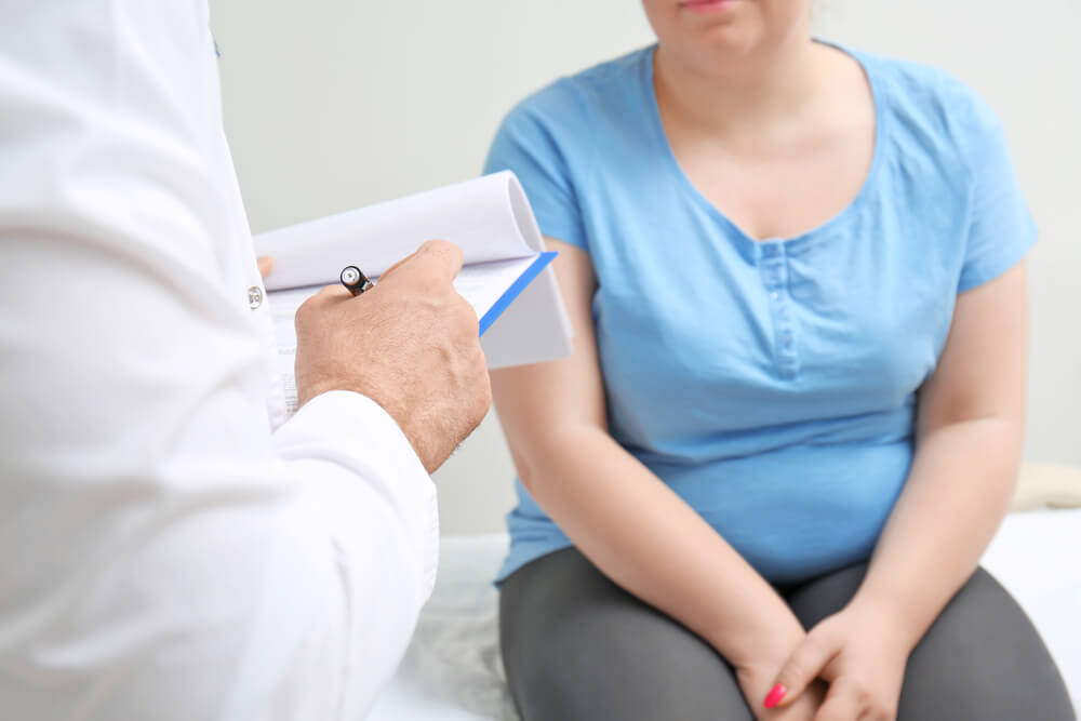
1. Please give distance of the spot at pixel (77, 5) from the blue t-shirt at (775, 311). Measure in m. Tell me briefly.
It comes to 0.74 metres.
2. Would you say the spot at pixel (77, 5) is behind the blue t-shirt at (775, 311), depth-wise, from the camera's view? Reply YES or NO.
NO
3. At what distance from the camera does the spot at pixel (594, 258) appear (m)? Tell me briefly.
It's roughly 1.31 metres from the lens.
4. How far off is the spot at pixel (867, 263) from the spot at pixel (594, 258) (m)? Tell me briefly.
Around 0.25 metres, point to point.
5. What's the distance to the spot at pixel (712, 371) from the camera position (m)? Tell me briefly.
Close to 1.29 metres.
